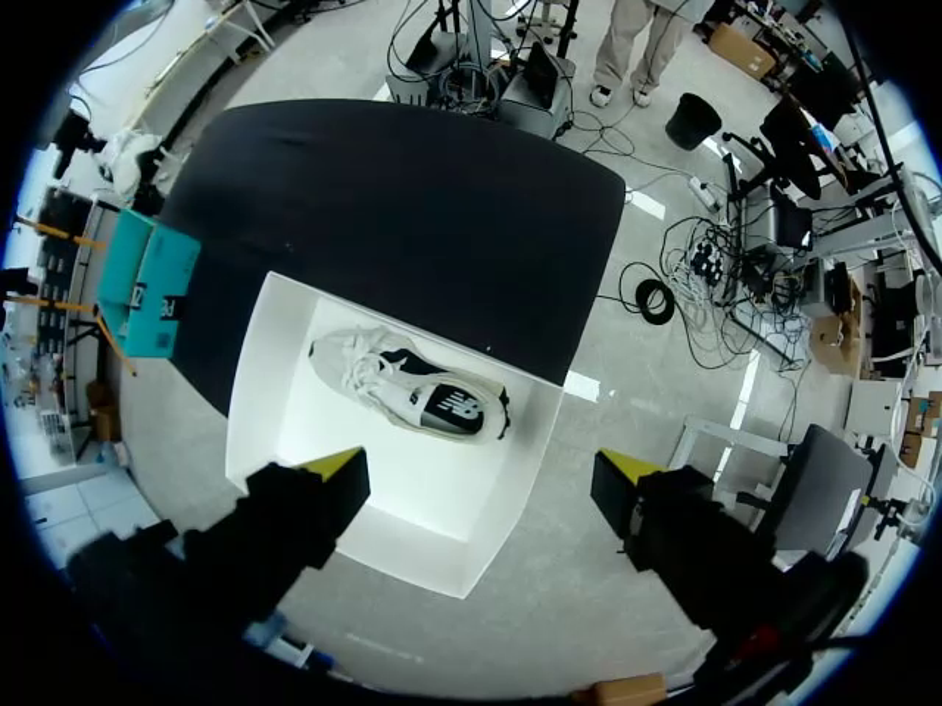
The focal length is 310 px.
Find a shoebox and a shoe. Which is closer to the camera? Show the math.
Shoebox: at (443, 508), depth ≈ 44.2 cm
Shoe: at (374, 366), depth ≈ 37.2 cm
Depths: 37.2 < 44.2
Answer: shoe
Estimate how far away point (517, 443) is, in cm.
41.7
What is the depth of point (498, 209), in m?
0.450
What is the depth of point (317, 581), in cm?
120.7
